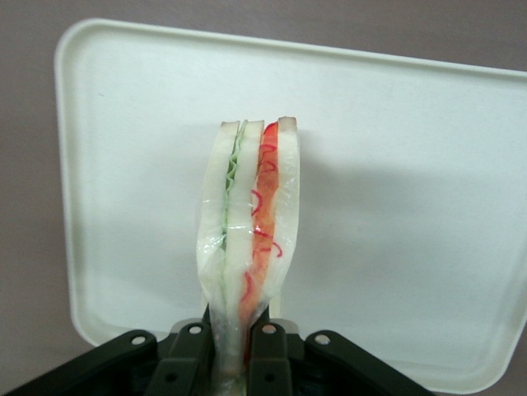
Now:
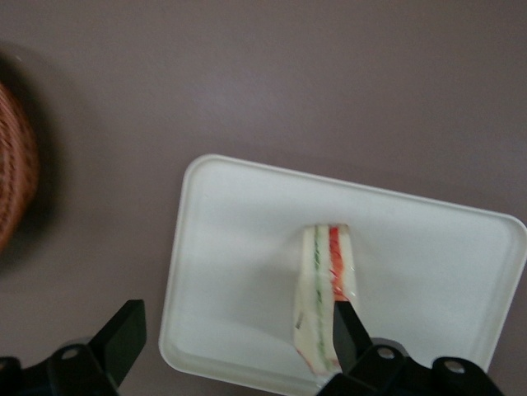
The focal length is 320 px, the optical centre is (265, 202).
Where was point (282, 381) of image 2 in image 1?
hidden
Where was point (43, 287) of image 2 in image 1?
out of view
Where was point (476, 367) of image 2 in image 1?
on the gripper
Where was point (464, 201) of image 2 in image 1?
[505, 63]
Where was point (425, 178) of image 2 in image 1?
[441, 30]
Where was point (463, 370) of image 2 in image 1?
on the gripper
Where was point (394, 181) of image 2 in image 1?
[390, 41]
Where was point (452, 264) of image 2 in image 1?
[482, 168]
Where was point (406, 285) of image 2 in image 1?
[413, 205]
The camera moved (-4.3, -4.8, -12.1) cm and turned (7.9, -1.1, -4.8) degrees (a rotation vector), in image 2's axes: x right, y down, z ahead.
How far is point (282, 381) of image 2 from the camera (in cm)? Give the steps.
In image 1: hidden, so can't triangulate
Estimated depth ≈ 38.8 cm
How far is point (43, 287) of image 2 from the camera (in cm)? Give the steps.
In image 1: out of view, so can't triangulate
Estimated depth ≈ 39.6 cm
